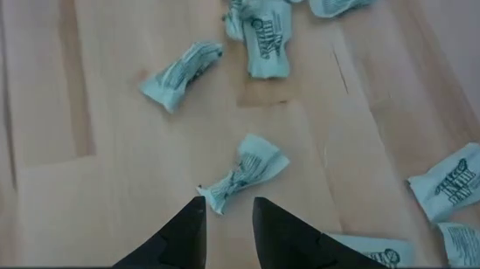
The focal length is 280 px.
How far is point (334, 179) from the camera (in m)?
0.171
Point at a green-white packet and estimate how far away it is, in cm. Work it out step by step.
Location: (164, 86)
Edges: (155, 100), (205, 41)
Size in the image = sqrt((205 - 155)^2 + (100 - 41)^2) = 77 px
Physical size: about 4.8 cm
Depth = focal length * physical size / size in the image = 280 * 4.8 / 77 = 17.5 cm
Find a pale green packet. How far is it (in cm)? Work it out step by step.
Location: (261, 160)
Edges: (210, 206), (272, 145)
Size in the image = sqrt((272 - 210)^2 + (206 - 145)^2) = 87 px
Physical size: about 4.9 cm
Depth = focal length * physical size / size in the image = 280 * 4.9 / 87 = 15.8 cm
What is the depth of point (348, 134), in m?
0.180
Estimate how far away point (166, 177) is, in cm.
16.1
